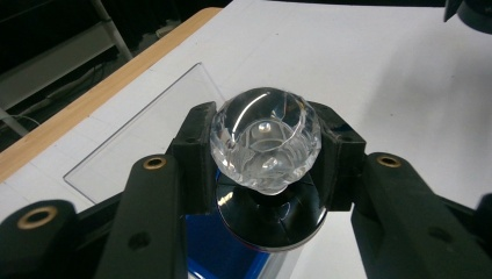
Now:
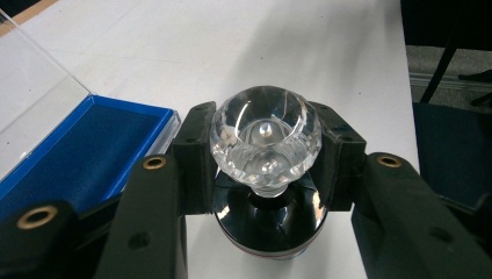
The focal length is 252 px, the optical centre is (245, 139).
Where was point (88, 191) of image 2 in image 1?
hidden
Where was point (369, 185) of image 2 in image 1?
on the gripper
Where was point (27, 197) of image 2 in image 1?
[210, 216]
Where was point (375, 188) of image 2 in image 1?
on the gripper
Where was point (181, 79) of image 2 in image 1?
hidden
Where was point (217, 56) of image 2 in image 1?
[346, 106]
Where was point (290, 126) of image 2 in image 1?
moved
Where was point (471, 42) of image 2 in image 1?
out of view
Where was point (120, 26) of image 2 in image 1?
[249, 63]
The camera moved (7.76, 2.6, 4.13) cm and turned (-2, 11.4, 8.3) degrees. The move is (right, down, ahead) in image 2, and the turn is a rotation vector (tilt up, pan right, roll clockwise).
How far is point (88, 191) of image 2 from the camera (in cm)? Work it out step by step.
Match in image 1: hidden, so can't triangulate
Estimated depth ~ 15.6 cm
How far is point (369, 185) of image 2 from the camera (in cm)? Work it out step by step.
Match in image 1: it moves with the camera, so can't triangulate
Estimated depth ~ 7.1 cm
